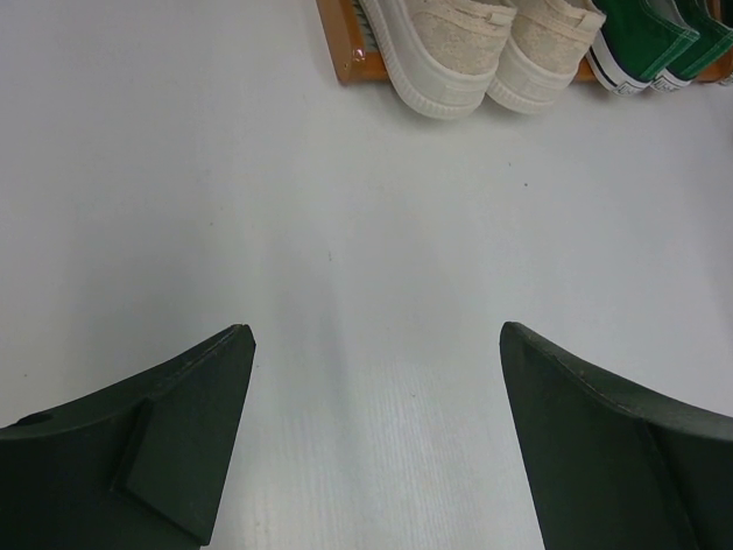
Operator: At what distance from the camera does the spot at (103, 315) appear?
Options: 0.277 meters | 0.767 meters | 0.389 meters | 0.546 meters
Robot: 0.277 meters
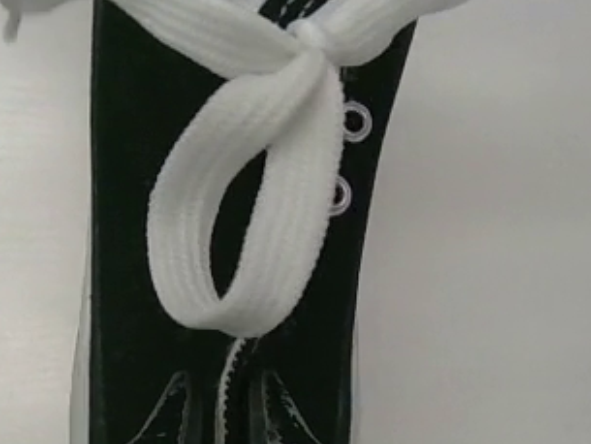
Operator: At what distance from the camera does the spot at (247, 437) appear?
Options: 0.058 meters | 0.186 meters | 0.104 meters
Robot: 0.104 meters
